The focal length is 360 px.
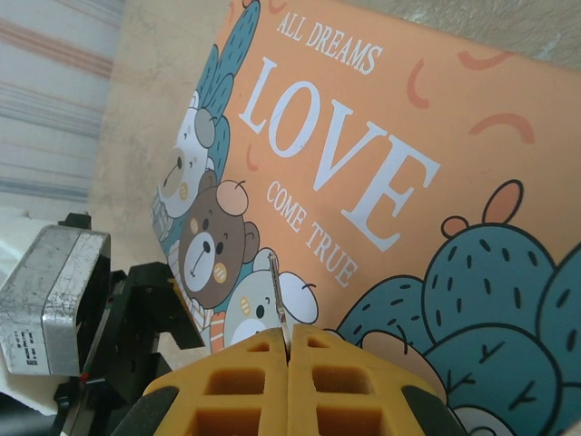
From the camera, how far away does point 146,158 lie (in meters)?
0.409

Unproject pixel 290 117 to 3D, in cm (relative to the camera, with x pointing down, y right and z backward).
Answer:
(-3.3, 0.1, -11.9)

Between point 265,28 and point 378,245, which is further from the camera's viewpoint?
point 265,28

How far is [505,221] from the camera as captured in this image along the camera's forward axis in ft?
0.230

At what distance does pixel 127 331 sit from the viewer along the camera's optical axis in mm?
172

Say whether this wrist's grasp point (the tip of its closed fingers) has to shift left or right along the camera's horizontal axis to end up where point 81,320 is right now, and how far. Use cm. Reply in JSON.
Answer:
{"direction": "left", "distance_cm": 7.3}

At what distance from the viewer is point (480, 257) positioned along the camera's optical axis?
0.072 metres

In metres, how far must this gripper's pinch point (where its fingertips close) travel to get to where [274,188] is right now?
0.050

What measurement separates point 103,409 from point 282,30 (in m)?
0.176

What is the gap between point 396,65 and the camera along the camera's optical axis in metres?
0.093

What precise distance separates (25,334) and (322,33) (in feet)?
0.457

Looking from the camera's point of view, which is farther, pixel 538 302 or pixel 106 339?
pixel 106 339

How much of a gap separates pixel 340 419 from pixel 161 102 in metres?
0.401

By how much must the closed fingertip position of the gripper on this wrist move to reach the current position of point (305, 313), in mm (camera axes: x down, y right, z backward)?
(-6, 4, -9)

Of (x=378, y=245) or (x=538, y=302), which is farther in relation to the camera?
(x=378, y=245)

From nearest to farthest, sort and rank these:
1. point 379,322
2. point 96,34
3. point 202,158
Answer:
point 379,322, point 202,158, point 96,34

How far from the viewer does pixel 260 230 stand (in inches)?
4.78

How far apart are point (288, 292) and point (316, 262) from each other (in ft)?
0.046

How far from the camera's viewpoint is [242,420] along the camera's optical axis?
0.199ft

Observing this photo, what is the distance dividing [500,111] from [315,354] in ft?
0.209

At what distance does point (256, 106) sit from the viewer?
13.5 centimetres

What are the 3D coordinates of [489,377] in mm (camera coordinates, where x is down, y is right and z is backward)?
(31, 39, -68)

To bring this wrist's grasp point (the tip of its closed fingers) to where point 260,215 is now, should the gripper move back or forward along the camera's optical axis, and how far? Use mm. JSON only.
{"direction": "forward", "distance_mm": 29}

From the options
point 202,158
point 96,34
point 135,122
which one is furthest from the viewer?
point 96,34

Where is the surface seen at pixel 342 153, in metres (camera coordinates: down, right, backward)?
(-0.017, 0.015, -0.101)

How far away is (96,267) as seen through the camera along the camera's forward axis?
5.14 inches

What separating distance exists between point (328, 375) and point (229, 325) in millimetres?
64
